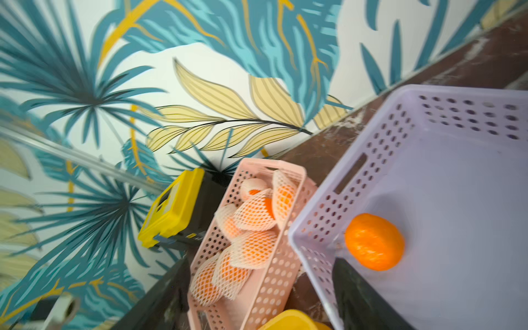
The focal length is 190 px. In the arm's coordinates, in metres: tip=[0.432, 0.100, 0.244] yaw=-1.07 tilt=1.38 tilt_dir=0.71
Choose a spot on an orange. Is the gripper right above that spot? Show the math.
Orange: at (374, 242)
Spot straight below the gripper: (414, 328)
Error right in the picture ≈ 0.010 m (measured parallel to the ground, though from here the point appears left of the landing spot)
Error up in the picture ≈ 0.069 m
Picture right, in the arm's axes = (cos(yaw), sin(yaw)) = (cos(-1.07), sin(-1.07)) = (0.480, -0.877)
Picture up, in the arm's axes = (-sin(yaw), cos(yaw)) = (0.877, 0.480)
Move = error right * picture right + error up * picture up = 0.010 * (0.480, -0.877) + 0.069 * (0.877, 0.480) = (0.065, 0.024) m
New position = tip + move = (0.432, 0.100) + (0.065, 0.024) = (0.497, 0.124) m
Distance to move = sqrt(0.065^2 + 0.024^2) = 0.069 m
Lined up (within 0.02 m)? 0.069 >= 0.02, so no
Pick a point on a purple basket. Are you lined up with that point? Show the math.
Purple basket: at (439, 153)
Spot straight below the gripper: (414, 328)
Error right in the picture ≈ 0.121 m
Error up in the picture ≈ 0.162 m
Picture right, in the arm's axes = (cos(yaw), sin(yaw)) = (cos(-1.07), sin(-1.07)) = (0.480, -0.877)
Picture up, in the arm's axes = (-sin(yaw), cos(yaw)) = (0.877, 0.480)
Move = error right * picture right + error up * picture up = 0.121 * (0.480, -0.877) + 0.162 * (0.877, 0.480) = (0.200, -0.028) m
New position = tip + move = (0.432, 0.100) + (0.200, -0.028) = (0.632, 0.072) m
Distance to move = sqrt(0.200^2 + (-0.028)^2) = 0.202 m
Lined up (within 0.02 m)? 0.202 >= 0.02, so no
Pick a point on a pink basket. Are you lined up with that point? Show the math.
Pink basket: at (261, 299)
Spot straight below the gripper: (414, 328)
Error right in the picture ≈ -0.175 m
Error up in the picture ≈ 0.042 m
Picture right, in the arm's axes = (cos(yaw), sin(yaw)) = (cos(-1.07), sin(-1.07)) = (0.480, -0.877)
Picture up, in the arm's axes = (-sin(yaw), cos(yaw)) = (0.877, 0.480)
Move = error right * picture right + error up * picture up = -0.175 * (0.480, -0.877) + 0.042 * (0.877, 0.480) = (-0.047, 0.174) m
New position = tip + move = (0.432, 0.100) + (-0.047, 0.174) = (0.385, 0.274) m
Distance to move = sqrt((-0.047)^2 + 0.174^2) = 0.180 m
Lined up (within 0.02 m)? 0.180 >= 0.02, so no
